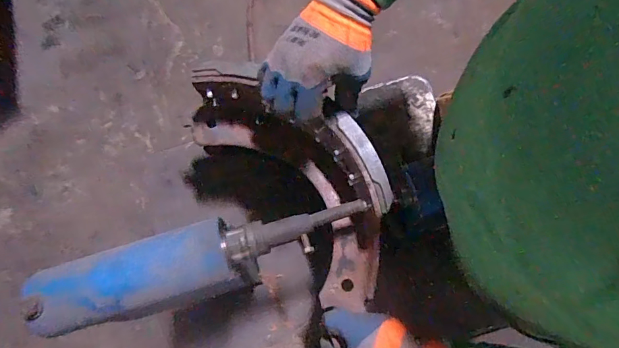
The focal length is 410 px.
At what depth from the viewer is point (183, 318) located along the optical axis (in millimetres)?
589

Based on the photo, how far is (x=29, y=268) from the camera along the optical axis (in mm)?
1424

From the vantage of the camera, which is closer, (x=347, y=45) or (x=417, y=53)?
(x=347, y=45)

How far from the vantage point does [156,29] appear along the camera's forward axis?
152.4 cm

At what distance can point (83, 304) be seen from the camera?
0.420m

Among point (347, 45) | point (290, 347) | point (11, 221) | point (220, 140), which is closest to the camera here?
point (347, 45)

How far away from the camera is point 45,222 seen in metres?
1.368

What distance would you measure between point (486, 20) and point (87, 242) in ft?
5.118

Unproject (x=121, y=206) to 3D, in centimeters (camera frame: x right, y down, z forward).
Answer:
(-62.9, 10.9, 136.6)

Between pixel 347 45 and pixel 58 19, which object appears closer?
pixel 347 45

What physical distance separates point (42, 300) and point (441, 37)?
1439 mm

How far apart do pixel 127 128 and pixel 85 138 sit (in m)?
0.151

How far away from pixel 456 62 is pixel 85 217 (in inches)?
54.79

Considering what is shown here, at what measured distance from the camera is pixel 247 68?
1490mm

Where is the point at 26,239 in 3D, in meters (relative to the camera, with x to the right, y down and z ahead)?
(-0.984, 0.228, 1.421)

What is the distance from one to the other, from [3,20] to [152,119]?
60.4 cm

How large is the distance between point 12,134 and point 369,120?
135.0 cm

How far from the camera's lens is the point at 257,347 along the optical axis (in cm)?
59.7

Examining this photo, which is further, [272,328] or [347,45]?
[272,328]

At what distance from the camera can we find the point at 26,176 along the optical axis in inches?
54.65

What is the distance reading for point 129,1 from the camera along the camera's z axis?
1529mm

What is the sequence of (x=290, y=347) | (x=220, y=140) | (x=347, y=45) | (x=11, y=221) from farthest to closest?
(x=11, y=221), (x=290, y=347), (x=220, y=140), (x=347, y=45)

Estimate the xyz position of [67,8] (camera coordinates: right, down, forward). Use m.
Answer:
(-0.897, -0.614, 1.513)
